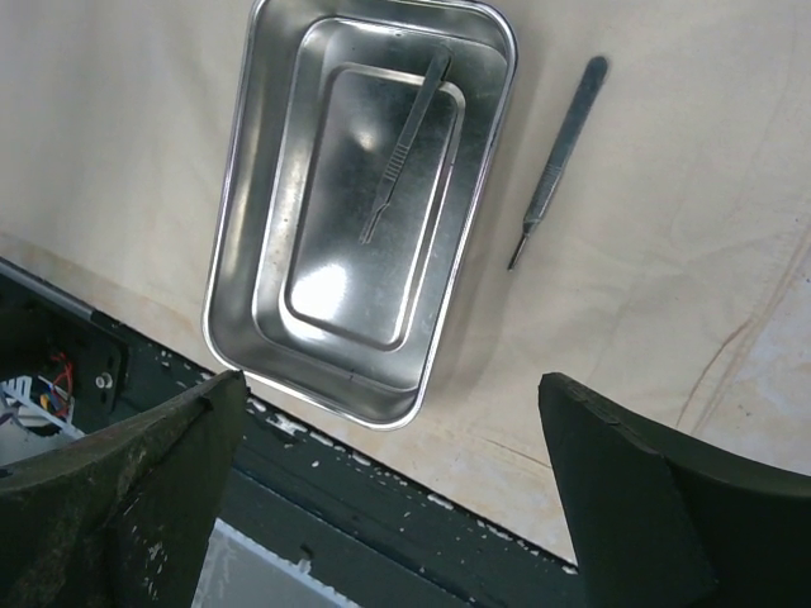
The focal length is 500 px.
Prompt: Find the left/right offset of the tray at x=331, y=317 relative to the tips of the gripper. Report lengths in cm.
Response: left 4.8

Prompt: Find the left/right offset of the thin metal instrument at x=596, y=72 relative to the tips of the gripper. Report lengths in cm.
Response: right 10.7

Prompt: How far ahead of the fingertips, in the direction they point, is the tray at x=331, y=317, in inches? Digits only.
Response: 5.4

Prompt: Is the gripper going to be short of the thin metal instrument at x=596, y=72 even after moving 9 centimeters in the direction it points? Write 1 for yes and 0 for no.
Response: 1

